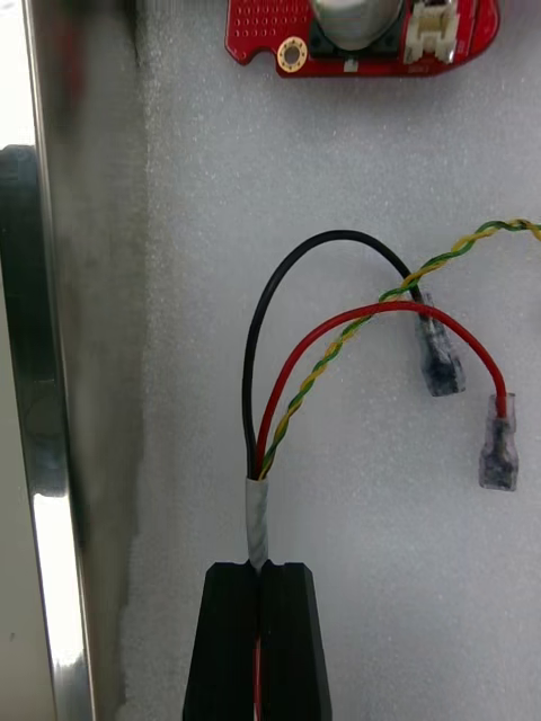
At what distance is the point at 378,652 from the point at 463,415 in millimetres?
70

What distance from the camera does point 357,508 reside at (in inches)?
4.35

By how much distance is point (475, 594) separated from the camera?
111 millimetres

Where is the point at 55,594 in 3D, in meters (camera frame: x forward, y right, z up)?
(0.101, -0.047, -0.054)

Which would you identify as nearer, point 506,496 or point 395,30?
point 395,30

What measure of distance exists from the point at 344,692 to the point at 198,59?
0.537 feet

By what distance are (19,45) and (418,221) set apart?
0.081m

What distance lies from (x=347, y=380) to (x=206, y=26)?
0.082 meters

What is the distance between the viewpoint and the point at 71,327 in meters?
0.089

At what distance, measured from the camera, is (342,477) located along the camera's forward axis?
4.31 inches

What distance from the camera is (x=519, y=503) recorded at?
0.104 metres

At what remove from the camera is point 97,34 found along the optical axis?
0.087 meters

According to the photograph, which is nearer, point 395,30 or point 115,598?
point 395,30

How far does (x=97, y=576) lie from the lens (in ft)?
0.350

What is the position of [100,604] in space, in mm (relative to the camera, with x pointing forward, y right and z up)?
(109, -39, -60)

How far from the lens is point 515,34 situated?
0.085 metres

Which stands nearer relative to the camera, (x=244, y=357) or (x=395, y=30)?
(x=395, y=30)

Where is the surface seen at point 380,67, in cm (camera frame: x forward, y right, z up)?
(8.2, 2.2, 5.5)

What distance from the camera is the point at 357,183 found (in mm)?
95

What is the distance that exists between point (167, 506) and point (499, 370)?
0.290 ft

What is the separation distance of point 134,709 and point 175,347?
0.100 meters
